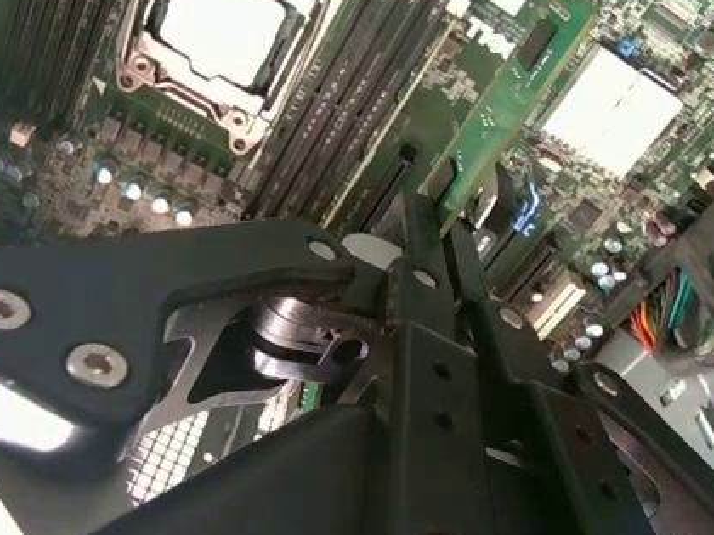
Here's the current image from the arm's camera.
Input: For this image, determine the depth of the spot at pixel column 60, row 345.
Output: The camera is 7.5 cm from the spot at pixel column 60, row 345.
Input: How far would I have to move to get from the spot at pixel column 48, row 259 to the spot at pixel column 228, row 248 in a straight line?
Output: I get 2.8 cm.
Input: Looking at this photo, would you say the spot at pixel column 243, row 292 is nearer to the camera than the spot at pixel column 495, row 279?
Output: Yep.
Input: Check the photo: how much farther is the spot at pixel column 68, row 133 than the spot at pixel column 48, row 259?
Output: Depth difference is 22.9 cm.
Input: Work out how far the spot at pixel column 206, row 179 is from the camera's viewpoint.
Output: Roughly 31.8 cm.
